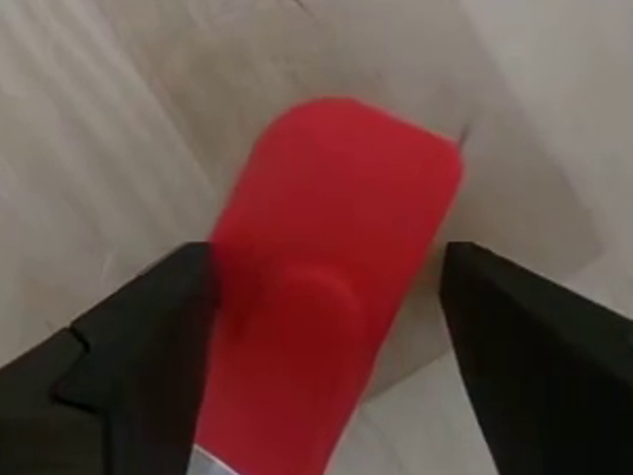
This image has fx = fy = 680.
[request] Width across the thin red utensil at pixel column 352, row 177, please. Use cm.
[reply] 2.5 centimeters or so.
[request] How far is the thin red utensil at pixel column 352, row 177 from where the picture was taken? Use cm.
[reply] Roughly 8.8 centimeters.
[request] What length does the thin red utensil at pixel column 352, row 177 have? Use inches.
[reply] Roughly 2.1 inches.
